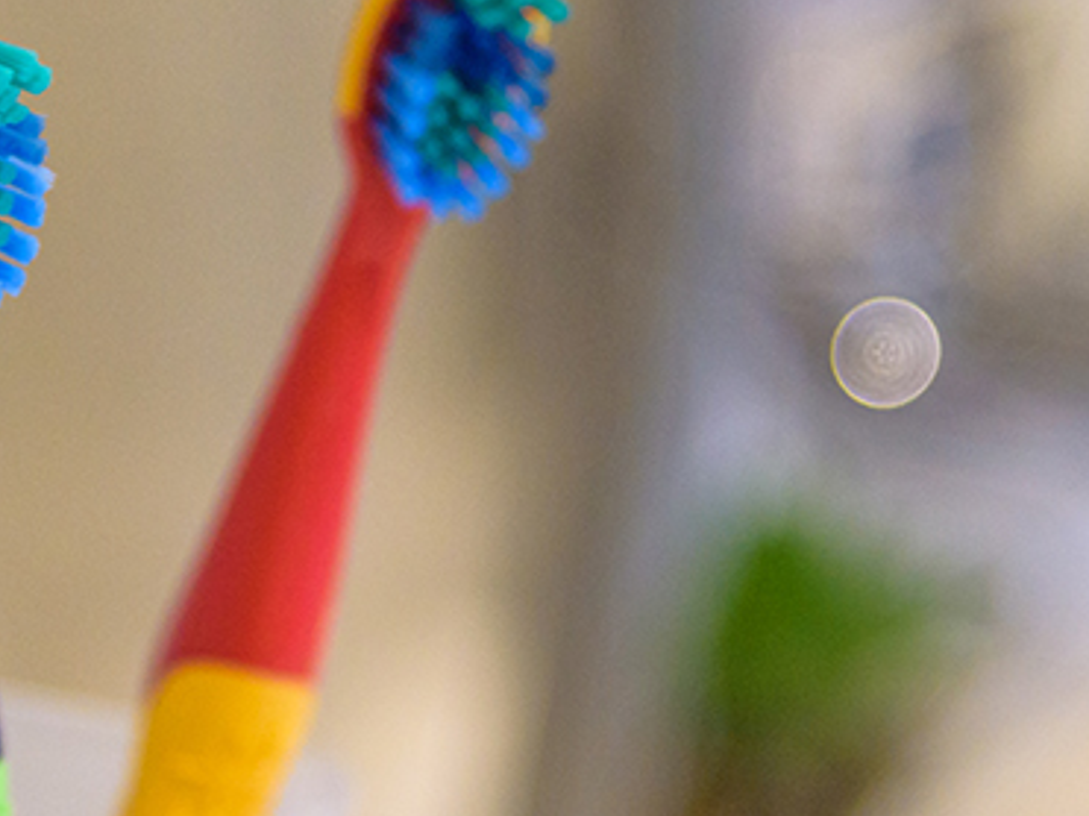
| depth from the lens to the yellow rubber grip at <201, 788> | 0.30 m |
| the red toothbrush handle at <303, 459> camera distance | 0.30 m |
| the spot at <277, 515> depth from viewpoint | 0.30 m |
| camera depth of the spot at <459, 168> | 0.29 m |
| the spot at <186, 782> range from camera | 0.30 m |
